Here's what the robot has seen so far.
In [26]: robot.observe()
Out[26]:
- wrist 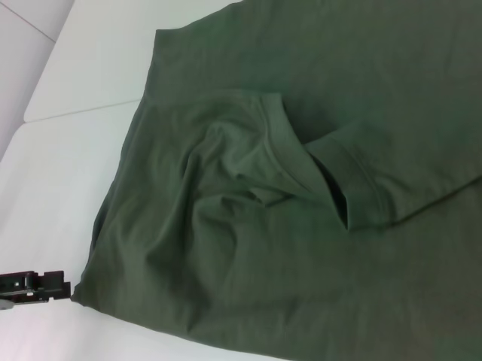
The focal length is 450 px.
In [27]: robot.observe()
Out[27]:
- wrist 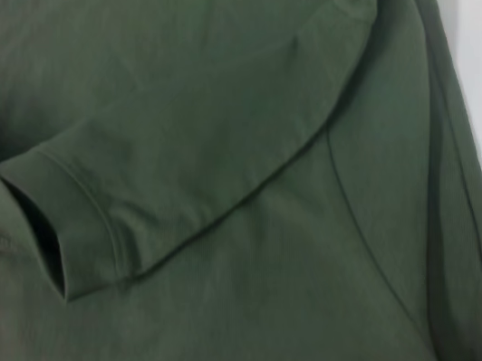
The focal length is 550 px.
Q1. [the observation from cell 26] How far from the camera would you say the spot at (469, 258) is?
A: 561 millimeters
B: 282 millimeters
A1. B

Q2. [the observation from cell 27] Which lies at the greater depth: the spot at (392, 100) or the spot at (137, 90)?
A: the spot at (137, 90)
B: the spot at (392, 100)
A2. A

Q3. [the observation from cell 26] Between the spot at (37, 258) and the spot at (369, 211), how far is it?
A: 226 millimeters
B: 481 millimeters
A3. B

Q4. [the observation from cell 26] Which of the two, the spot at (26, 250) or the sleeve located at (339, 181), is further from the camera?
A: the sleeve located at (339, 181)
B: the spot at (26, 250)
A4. B

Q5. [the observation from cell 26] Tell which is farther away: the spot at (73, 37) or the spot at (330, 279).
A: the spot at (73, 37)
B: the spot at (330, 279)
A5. A

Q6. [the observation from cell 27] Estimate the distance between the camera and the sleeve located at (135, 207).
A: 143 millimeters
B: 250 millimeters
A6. B

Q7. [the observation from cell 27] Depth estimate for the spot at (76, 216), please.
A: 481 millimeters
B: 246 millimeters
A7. B

